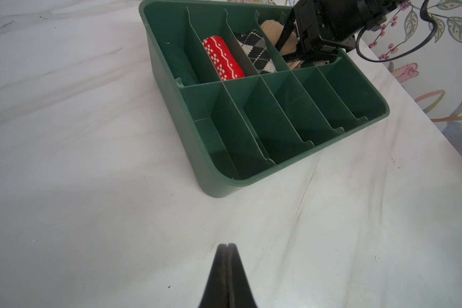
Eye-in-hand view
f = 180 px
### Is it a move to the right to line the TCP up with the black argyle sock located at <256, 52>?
yes

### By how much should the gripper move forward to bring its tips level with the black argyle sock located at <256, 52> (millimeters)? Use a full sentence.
Counting only the direction the gripper points, the black argyle sock located at <256, 52> is ahead of the jaw tips by 239 millimeters.

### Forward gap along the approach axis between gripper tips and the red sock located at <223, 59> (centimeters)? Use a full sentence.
Projected onto the approach axis, the distance from the fingertips to the red sock located at <223, 59> comes to 21.2 centimeters.

